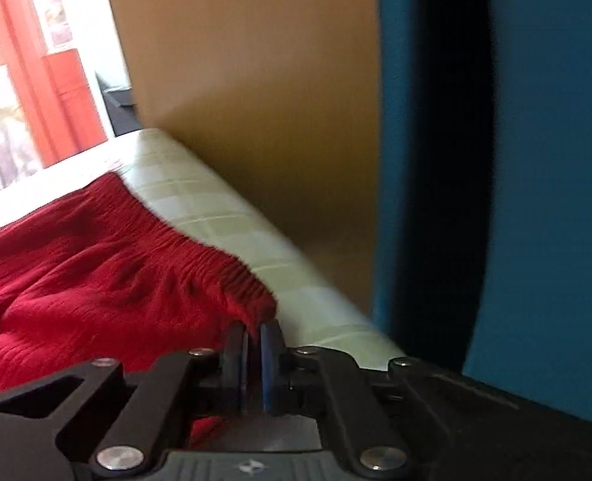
Does the spot at (352, 108) appear deeper in the image than the spot at (96, 260)? Write 1 for yes and 0 for no. -> 1
What's the distance to the spot at (307, 194) from the camera position? Roughly is fine. -> 15 in
How far from the camera would you say the spot at (208, 395) is? Roughly is fine. -> 3 in
The spot at (438, 200) from the spot at (358, 146), distance? Roughly is fine. -> 3 in
What depth would a depth sensor at the camera report for the spot at (358, 146)? Roughly is fine. -> 13 in
Which of these is closer to the viewer: the spot at (438, 200) or the spot at (41, 74)? -> The spot at (438, 200)
